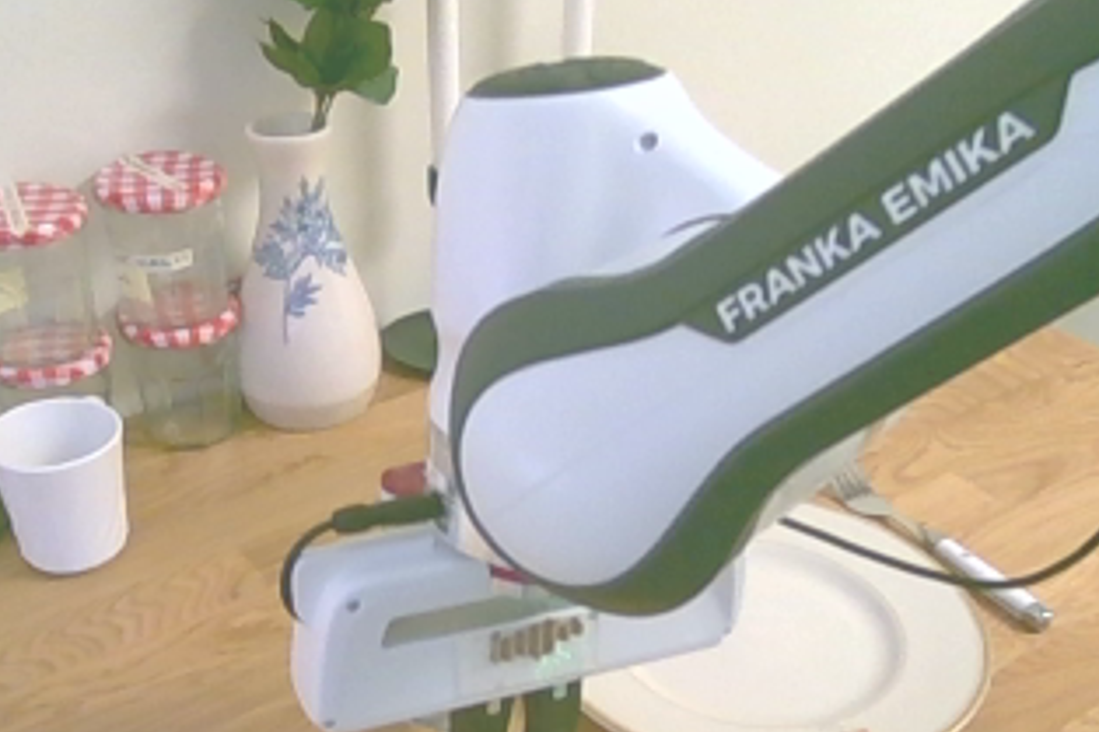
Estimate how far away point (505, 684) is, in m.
0.580
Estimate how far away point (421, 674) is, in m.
0.560
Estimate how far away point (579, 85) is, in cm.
44.5
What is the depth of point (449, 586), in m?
0.542
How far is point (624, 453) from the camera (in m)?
0.362
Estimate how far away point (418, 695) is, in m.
0.565
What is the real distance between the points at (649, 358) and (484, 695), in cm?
25.1
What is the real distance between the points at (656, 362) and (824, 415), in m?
0.045
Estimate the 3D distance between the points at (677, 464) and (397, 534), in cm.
19.6
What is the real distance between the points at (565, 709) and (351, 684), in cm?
11.0
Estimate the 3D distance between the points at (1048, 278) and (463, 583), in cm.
28.0
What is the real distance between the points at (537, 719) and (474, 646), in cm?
6.4
